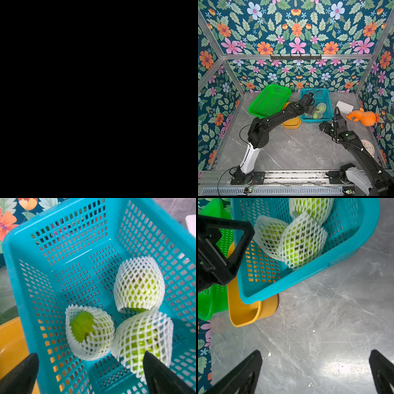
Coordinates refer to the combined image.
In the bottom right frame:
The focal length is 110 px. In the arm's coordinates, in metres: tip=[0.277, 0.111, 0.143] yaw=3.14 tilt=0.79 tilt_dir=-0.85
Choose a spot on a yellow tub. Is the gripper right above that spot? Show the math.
Yellow tub: pixel (245, 315)
Going straight down, the gripper lands at: (352, 328)
Offset right in the image ≈ -0.326 m
Offset up in the image ≈ 0.007 m
Image right, in the arm's axes = (cos(yaw), sin(yaw)) = (cos(3.14), sin(3.14)) = (-1.000, 0.002)
Image up, in the arm's axes = (-sin(yaw), cos(yaw)) = (-0.002, -1.000)
Move = offset right * image right + offset up * image up = -0.326 * (-1.000, 0.002) + 0.007 * (-0.002, -1.000) = (0.326, -0.008) m
Target = tip + move = (0.277, 0.111) + (0.326, -0.008) = (0.603, 0.103) m
Distance to move = sqrt(0.326^2 + (-0.008)^2) = 0.326 m
Lined up (within 0.02 m)? 0.326 >= 0.02, so no
